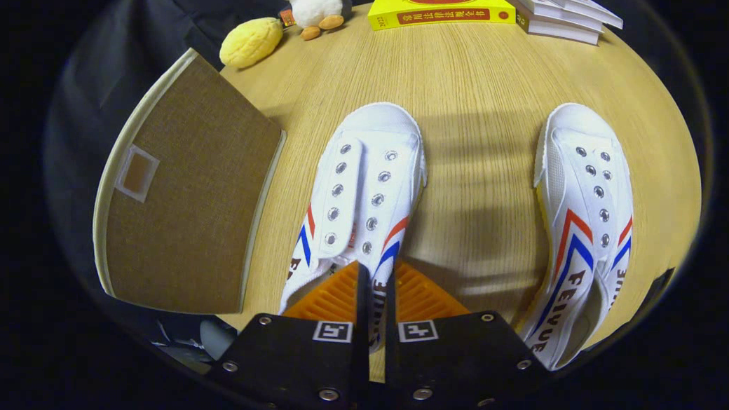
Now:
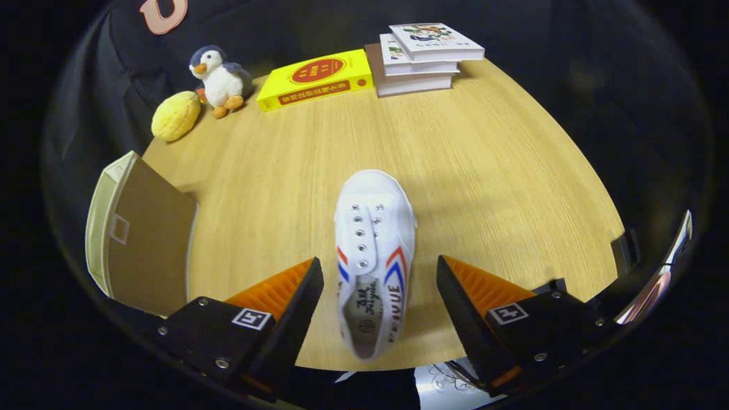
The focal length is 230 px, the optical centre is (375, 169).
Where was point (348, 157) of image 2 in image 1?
[514, 89]
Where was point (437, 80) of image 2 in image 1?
[585, 34]
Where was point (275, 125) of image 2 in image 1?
[393, 46]
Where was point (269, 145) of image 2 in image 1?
[393, 64]
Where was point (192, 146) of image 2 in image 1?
[273, 70]
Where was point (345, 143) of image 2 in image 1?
[505, 73]
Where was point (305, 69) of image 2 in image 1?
out of view
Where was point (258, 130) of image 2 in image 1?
[372, 48]
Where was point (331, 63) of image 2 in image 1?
out of view
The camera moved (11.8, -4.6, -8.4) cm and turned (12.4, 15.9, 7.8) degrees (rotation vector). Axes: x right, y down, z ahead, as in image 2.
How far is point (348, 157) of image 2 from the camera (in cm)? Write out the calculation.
Same point in image 1: (514, 89)
Lens distortion: too large to triangulate
Estimated depth: about 34.1 cm
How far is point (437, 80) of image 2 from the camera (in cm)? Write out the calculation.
Same point in image 1: (585, 34)
Lens distortion: too large to triangulate
Estimated depth: about 39.9 cm
